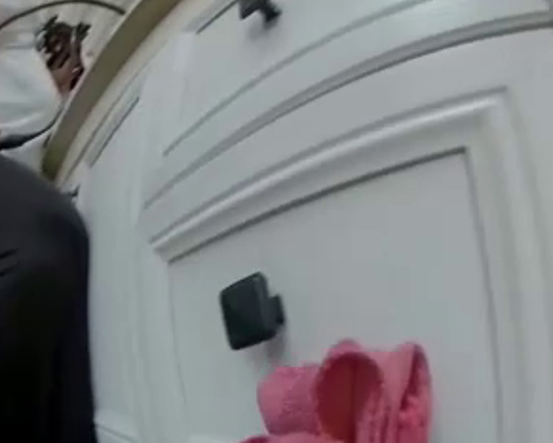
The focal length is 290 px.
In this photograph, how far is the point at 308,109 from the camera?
148 mm

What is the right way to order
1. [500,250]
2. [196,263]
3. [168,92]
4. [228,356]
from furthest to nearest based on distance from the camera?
[168,92] → [196,263] → [228,356] → [500,250]

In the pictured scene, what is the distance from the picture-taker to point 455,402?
69 mm

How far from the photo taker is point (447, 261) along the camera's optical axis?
85mm

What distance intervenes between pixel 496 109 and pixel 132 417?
339 millimetres

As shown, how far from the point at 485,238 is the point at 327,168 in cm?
7.3

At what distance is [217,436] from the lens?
14.7 centimetres

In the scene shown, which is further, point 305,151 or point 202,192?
point 202,192

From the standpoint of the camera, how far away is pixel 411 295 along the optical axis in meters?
0.09

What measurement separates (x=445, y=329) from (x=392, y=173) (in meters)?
0.06

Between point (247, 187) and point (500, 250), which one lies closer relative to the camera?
point (500, 250)

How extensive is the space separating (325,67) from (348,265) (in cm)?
10.4

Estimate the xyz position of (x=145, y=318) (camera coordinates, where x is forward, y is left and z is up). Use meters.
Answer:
(0.220, 0.104, -0.067)

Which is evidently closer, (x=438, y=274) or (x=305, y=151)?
(x=438, y=274)

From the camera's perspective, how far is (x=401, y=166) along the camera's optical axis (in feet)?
0.35

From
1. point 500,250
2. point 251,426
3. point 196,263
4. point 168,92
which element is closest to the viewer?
point 500,250

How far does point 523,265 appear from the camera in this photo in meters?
0.07

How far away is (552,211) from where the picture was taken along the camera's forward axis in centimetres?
6.6

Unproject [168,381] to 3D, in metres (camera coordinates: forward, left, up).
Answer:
(0.189, 0.083, -0.104)

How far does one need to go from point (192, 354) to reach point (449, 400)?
152mm

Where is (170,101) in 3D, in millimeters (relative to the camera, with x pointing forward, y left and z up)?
(275, 97, 107)

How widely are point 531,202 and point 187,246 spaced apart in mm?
183

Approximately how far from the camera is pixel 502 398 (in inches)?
2.32
